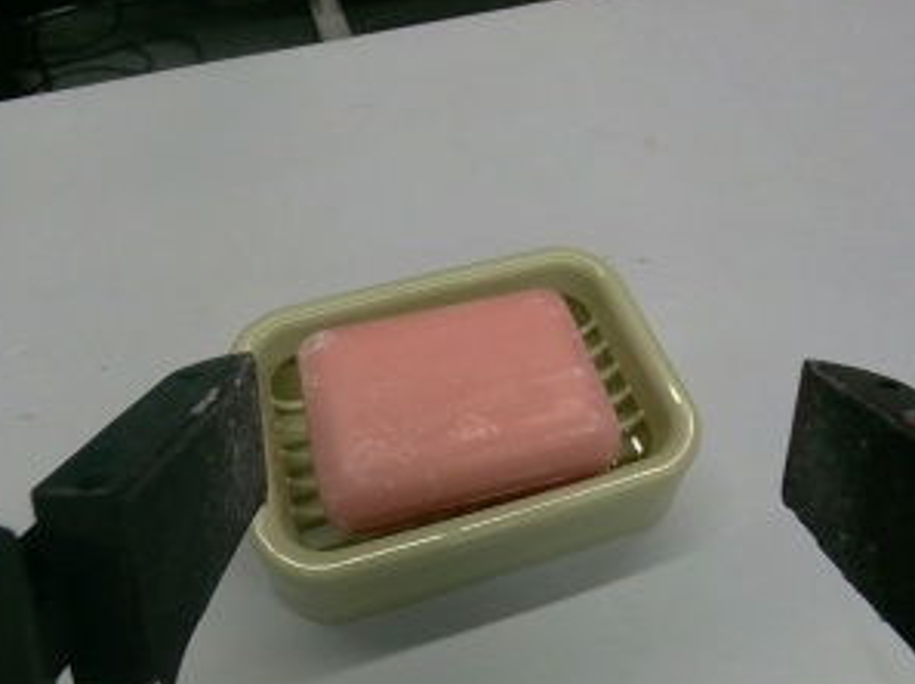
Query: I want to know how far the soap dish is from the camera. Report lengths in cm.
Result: 15.9cm.
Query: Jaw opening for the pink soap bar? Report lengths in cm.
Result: 7.4cm.
